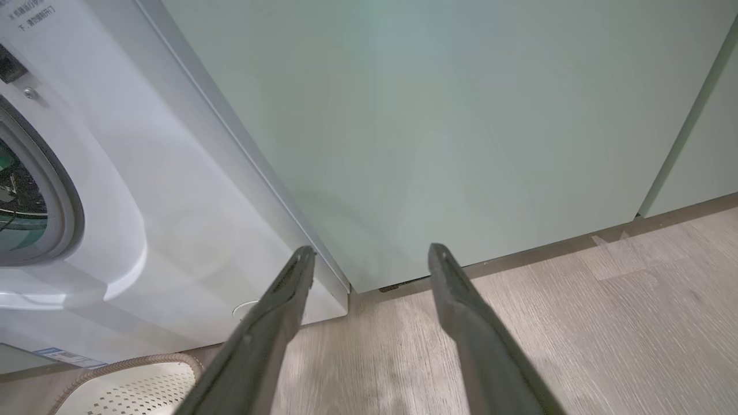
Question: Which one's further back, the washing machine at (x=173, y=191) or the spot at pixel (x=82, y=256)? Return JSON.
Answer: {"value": "spot at pixel (x=82, y=256)"}

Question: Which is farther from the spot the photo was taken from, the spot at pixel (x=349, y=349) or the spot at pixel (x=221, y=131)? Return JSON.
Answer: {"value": "spot at pixel (x=349, y=349)"}

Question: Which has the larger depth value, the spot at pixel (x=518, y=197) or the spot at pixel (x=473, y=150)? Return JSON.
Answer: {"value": "spot at pixel (x=518, y=197)"}

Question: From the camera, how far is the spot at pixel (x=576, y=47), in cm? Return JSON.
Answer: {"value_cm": 21.0}

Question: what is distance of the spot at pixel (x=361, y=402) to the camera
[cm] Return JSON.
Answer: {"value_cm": 40.6}

